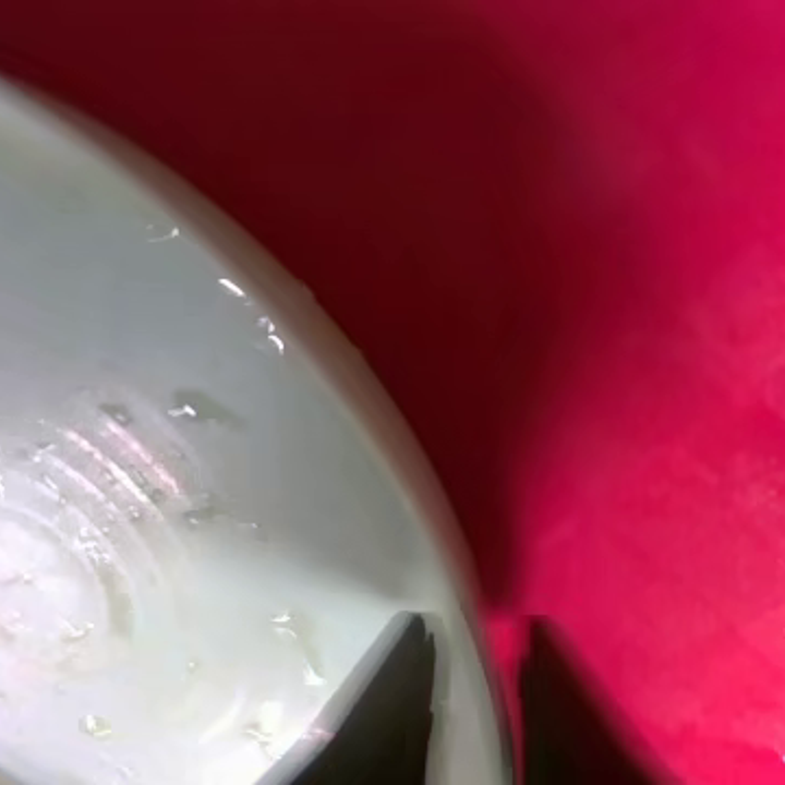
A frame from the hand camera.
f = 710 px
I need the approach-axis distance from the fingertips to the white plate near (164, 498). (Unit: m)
0.016
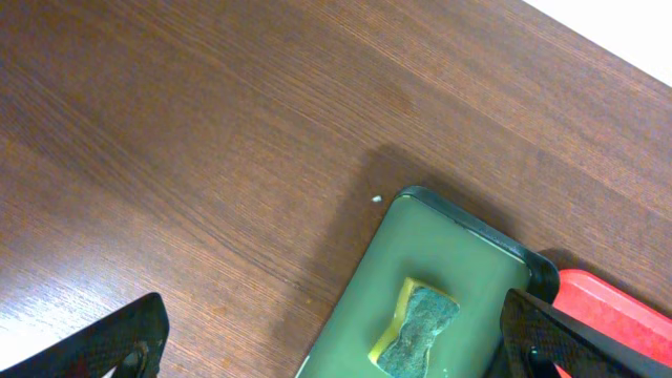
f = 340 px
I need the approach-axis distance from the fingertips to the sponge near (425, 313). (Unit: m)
0.180
